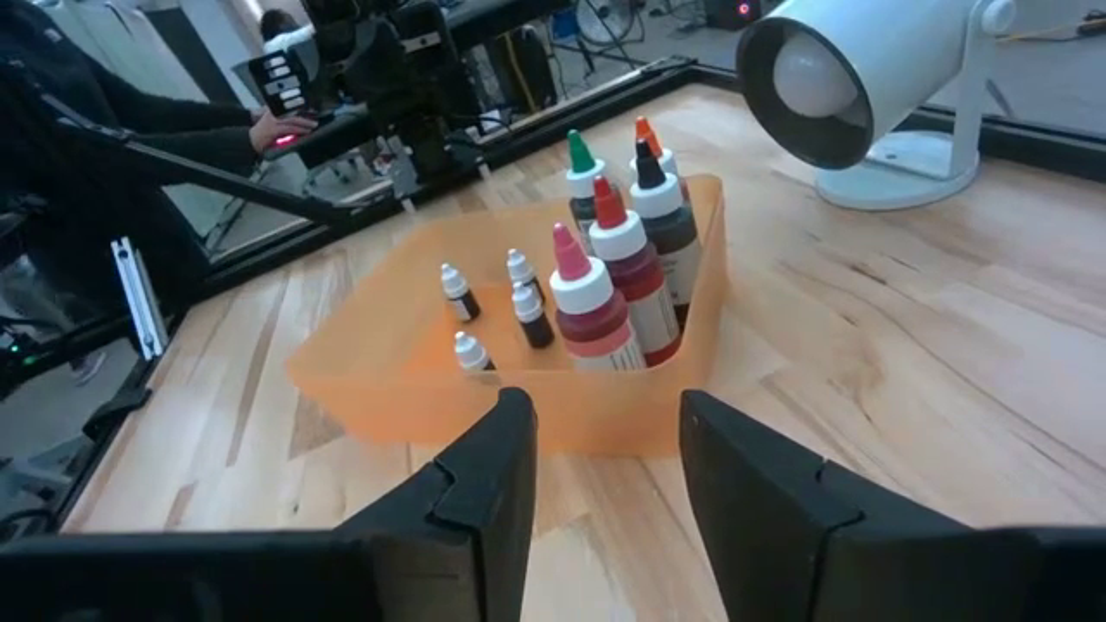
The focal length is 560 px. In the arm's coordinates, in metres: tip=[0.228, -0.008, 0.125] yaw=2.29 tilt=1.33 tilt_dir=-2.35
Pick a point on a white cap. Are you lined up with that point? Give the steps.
White cap: at (659, 201)
Where the gripper would land if lowered vertically: below the image
Error right in the image ≈ 0.030 m
Error up in the image ≈ 0.203 m
Image right, in the arm's axes = (cos(yaw), sin(yaw)) = (cos(2.29), sin(2.29)) = (-0.659, 0.752)
Image up, in the arm's axes = (-sin(yaw), cos(yaw)) = (-0.752, -0.659)
Move = error right * image right + error up * image up = 0.030 * (-0.659, 0.752) + 0.203 * (-0.752, -0.659) = (-0.172, -0.111) m
Target = tip + move = (0.228, -0.008) + (-0.172, -0.111) = (0.056, -0.119) m
Length of the move = sqrt((-0.172)^2 + (-0.111)^2) = 0.205 m
Lined up (within 0.02 m)? 0.205 >= 0.02, so no
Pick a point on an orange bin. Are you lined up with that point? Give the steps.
Orange bin: at (382, 398)
Where the gripper would land if lowered vertically: below the image
Error right in the image ≈ -0.146 m
Error up in the image ≈ 0.155 m
Image right, in the arm's axes = (cos(yaw), sin(yaw)) = (cos(2.29), sin(2.29)) = (-0.659, 0.752)
Image up, in the arm's axes = (-sin(yaw), cos(yaw)) = (-0.752, -0.659)
Move = error right * image right + error up * image up = -0.146 * (-0.659, 0.752) + 0.155 * (-0.752, -0.659) = (-0.020, -0.212) m
Target = tip + move = (0.228, -0.008) + (-0.020, -0.212) = (0.208, -0.220) m
Length of the move = sqrt((-0.020)^2 + (-0.212)^2) = 0.213 m
Lined up (within 0.02 m)? 0.213 >= 0.02, so no
